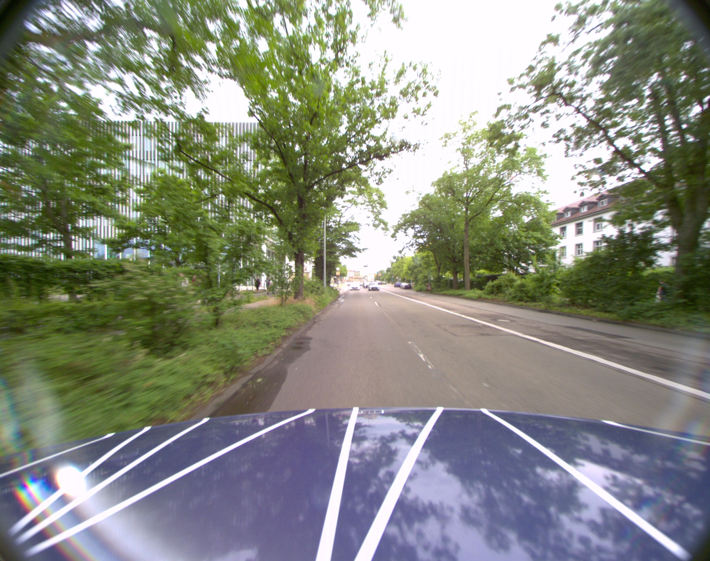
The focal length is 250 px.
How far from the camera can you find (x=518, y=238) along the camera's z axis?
90.9 feet

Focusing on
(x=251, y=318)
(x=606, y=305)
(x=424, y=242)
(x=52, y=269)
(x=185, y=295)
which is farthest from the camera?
(x=424, y=242)

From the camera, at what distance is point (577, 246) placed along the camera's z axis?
128 ft

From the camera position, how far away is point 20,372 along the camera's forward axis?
2800 mm

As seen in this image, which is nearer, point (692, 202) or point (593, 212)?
point (692, 202)

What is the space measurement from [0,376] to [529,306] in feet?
63.0

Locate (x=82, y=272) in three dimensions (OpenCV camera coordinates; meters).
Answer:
(-10.69, -0.42, 9.73)

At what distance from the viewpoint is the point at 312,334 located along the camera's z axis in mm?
8070

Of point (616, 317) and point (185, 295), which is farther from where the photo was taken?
point (616, 317)

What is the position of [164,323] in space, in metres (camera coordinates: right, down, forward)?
(-3.28, 0.68, 4.26)

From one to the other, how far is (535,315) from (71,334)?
16704 millimetres

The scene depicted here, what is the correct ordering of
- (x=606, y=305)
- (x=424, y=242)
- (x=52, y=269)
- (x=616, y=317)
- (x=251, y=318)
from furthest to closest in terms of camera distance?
(x=424, y=242) > (x=606, y=305) > (x=616, y=317) > (x=52, y=269) > (x=251, y=318)

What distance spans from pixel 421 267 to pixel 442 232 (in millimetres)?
23907

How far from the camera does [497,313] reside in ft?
39.4

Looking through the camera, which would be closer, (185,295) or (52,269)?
(185,295)

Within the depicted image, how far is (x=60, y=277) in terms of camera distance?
9046 millimetres

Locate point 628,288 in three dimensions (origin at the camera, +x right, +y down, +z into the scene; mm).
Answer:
(12069, 246, 11051)

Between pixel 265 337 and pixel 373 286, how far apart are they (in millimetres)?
36522

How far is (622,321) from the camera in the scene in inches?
386

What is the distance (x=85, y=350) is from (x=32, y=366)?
0.61 m

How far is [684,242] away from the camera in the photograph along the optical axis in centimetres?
906

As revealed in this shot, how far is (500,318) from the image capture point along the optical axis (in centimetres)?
1010

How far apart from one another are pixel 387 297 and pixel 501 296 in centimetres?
931
